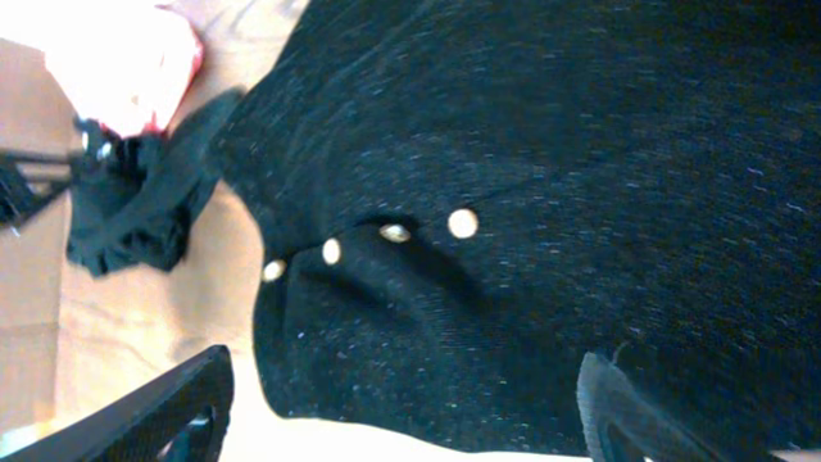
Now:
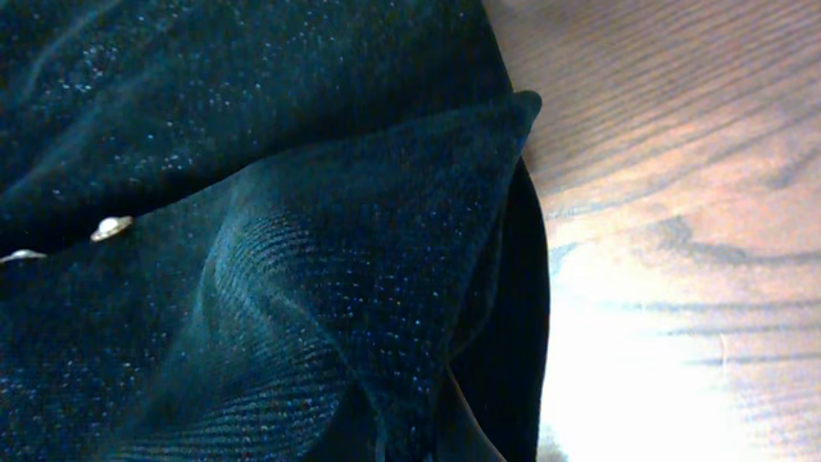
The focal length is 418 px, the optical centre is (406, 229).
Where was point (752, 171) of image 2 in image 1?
out of view
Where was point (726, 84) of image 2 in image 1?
out of view
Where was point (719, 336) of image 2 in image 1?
out of view
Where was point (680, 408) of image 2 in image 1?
out of view
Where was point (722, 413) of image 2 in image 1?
out of view
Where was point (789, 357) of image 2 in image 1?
out of view
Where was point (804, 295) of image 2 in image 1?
out of view
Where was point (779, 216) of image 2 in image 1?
out of view
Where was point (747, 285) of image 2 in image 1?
out of view
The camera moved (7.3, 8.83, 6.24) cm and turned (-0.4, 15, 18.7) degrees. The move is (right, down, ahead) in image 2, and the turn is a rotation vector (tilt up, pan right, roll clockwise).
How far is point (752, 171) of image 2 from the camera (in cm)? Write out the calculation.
Match in image 1: out of view, so can't triangulate
Depth by eye ≈ 20.8 cm
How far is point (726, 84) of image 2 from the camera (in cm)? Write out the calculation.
Match in image 1: out of view, so can't triangulate
Depth by eye ≈ 20.7 cm
